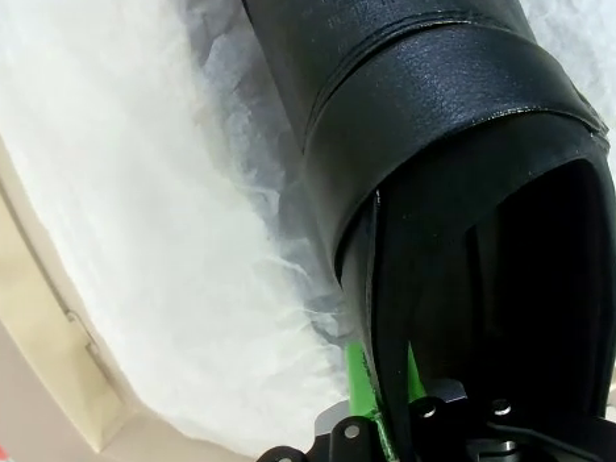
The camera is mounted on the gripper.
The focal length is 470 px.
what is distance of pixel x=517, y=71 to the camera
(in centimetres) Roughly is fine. About 8 cm.
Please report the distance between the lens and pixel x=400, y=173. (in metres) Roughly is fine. About 0.08 m.
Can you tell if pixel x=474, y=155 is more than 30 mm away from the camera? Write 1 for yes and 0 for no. 1
